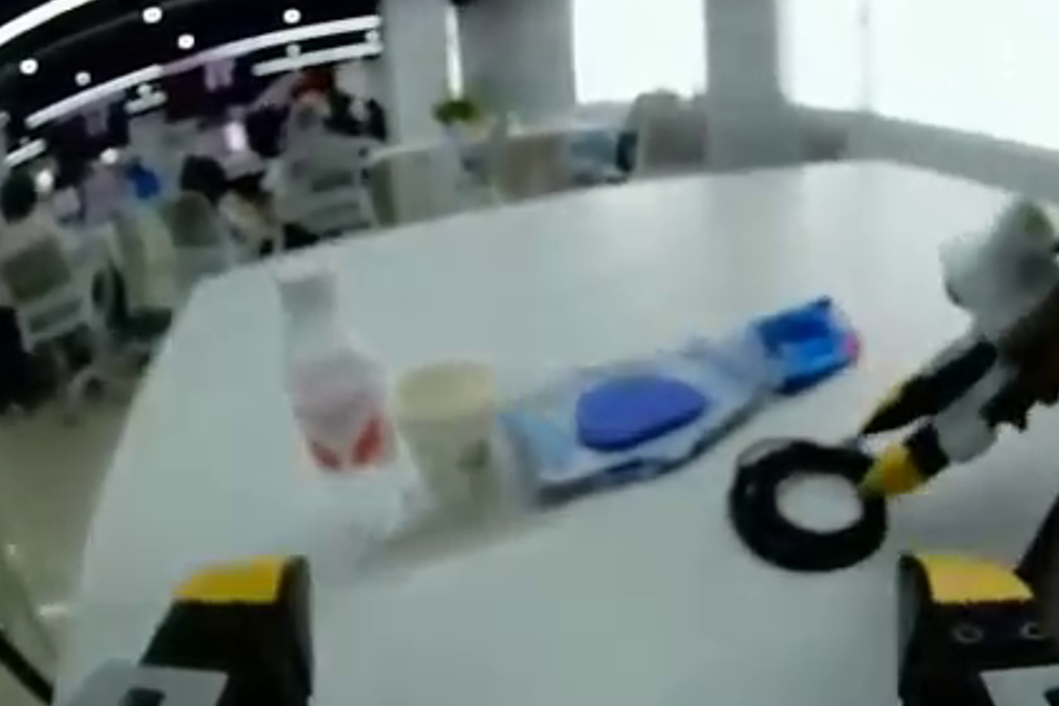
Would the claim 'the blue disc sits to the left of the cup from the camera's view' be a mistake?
Yes
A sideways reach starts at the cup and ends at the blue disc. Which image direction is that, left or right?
Right
